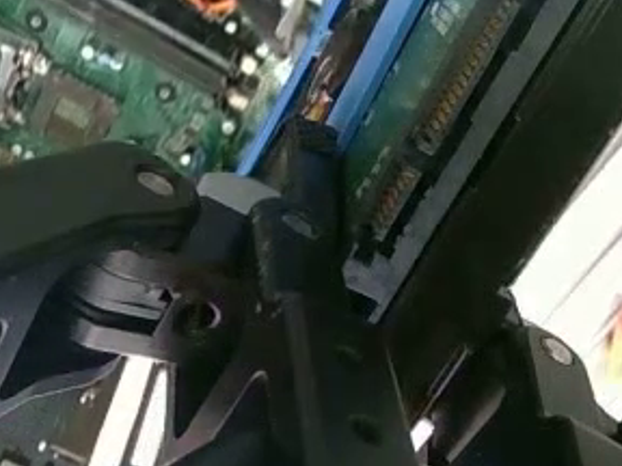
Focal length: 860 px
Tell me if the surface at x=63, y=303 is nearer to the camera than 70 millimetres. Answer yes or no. No
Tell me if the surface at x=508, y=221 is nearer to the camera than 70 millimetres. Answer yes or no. No
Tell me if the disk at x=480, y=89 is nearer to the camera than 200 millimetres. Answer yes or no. Yes
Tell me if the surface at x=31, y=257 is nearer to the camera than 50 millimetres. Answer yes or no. No
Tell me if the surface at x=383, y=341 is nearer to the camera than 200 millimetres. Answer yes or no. Yes
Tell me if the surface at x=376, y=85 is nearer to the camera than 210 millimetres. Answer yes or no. Yes
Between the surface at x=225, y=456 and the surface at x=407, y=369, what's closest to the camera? The surface at x=225, y=456
